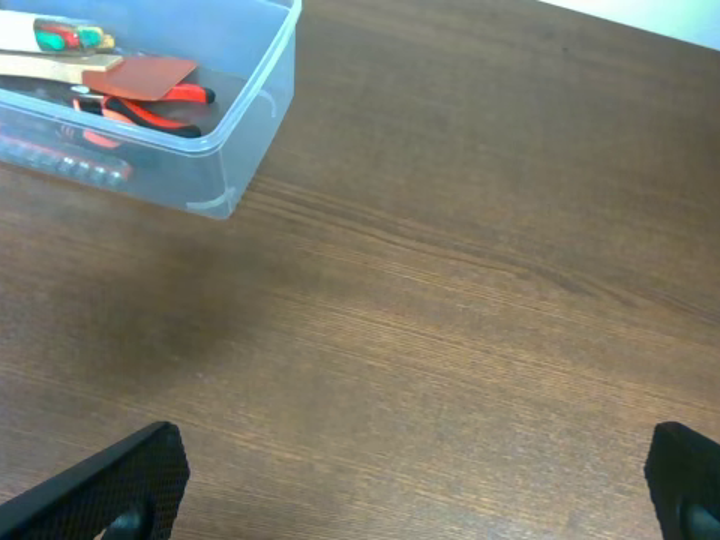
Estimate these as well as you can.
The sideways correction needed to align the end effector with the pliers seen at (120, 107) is 24.0 centimetres to the left.
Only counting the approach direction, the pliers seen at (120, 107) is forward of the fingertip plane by 34.1 centimetres.
